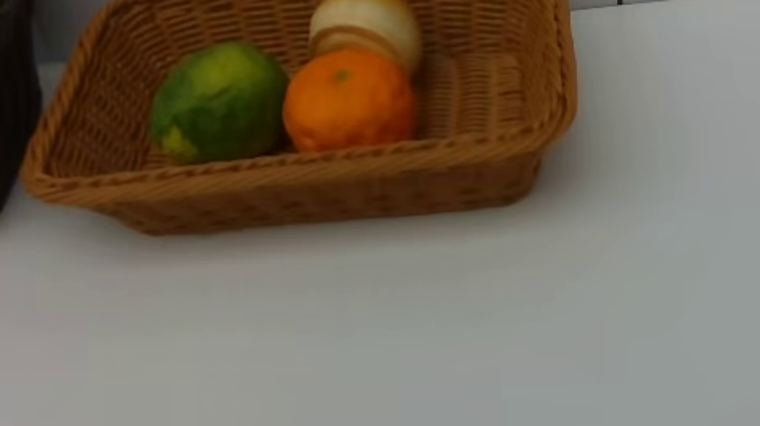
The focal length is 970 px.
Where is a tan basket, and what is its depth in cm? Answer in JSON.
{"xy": [310, 182], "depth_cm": 49.3}
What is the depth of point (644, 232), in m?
0.53
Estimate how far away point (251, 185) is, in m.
0.49
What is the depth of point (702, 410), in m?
0.44
